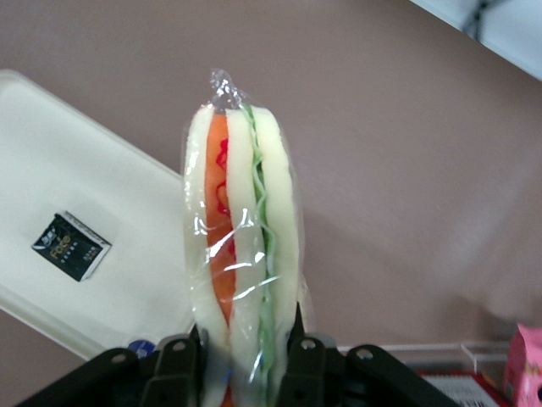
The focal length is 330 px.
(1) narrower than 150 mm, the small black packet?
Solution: yes
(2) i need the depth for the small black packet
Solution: The depth is 392 mm.
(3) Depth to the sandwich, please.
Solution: 128 mm.
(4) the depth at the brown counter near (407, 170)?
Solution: Looks like 413 mm.
